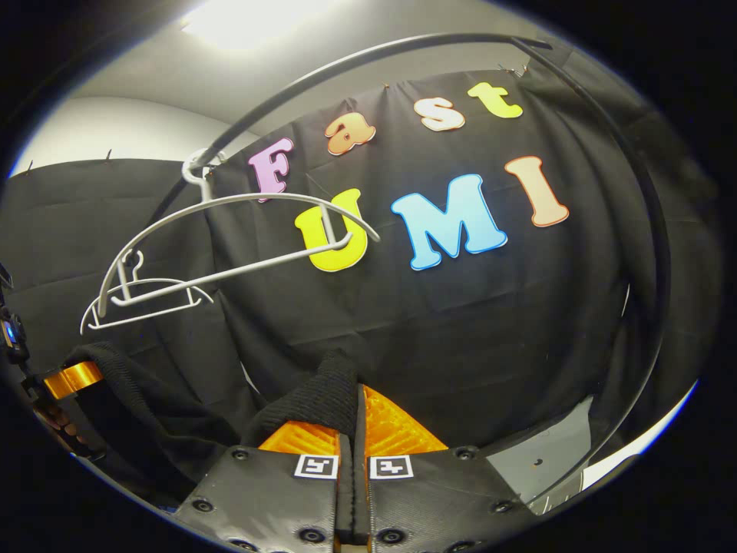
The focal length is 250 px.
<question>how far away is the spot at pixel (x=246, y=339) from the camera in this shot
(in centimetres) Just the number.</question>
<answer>95.5</answer>
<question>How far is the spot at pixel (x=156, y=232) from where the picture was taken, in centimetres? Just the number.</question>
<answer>78.4</answer>
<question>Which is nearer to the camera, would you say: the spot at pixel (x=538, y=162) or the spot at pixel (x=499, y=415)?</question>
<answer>spot at pixel (x=538, y=162)</answer>
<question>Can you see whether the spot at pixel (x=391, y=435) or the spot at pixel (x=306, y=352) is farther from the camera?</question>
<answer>spot at pixel (x=306, y=352)</answer>
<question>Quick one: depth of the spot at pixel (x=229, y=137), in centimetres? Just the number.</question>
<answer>20.7</answer>
